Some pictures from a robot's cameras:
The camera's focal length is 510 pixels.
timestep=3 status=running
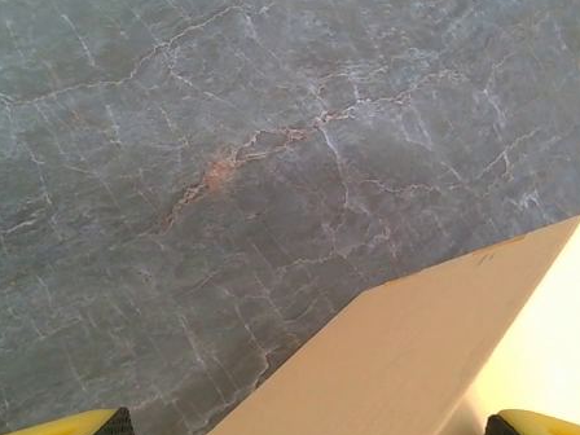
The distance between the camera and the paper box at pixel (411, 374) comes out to 4.4 inches.
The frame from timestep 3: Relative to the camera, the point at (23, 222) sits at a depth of 6.3 inches.
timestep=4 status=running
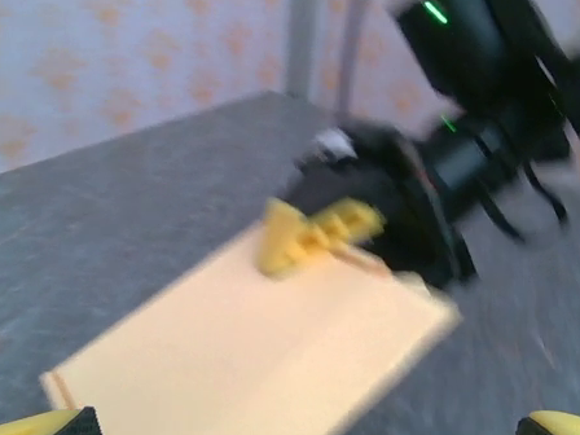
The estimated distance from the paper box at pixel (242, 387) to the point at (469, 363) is 8.7 inches.
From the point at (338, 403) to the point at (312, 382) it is 0.6 inches.
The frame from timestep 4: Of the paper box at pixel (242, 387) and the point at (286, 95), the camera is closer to the paper box at pixel (242, 387).
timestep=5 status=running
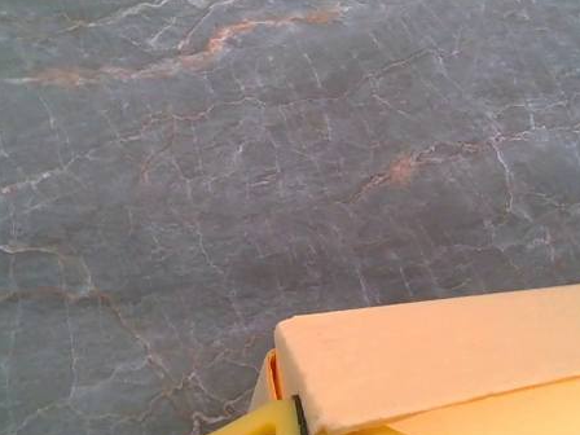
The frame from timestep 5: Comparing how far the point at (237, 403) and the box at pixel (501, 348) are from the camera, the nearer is the box at pixel (501, 348).
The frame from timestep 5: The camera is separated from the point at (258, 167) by 9.4 inches.
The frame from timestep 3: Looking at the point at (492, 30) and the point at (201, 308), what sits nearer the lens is the point at (201, 308).
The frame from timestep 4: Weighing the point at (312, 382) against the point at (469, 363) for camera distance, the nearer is the point at (312, 382).
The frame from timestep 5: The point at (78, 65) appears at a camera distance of 9.4 inches.
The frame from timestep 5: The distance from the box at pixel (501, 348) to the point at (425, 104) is 7.9 inches.
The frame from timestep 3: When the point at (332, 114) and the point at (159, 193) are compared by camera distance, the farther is the point at (332, 114).
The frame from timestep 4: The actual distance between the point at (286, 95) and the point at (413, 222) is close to 25.3 inches.
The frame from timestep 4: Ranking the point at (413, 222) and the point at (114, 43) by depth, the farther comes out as the point at (114, 43).
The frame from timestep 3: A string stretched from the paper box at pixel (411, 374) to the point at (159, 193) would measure 4.5 inches.
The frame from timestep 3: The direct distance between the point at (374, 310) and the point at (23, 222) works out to 4.7 inches.
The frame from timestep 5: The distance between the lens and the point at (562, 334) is 4.2 inches.
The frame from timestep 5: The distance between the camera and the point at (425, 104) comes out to 11.0 inches.
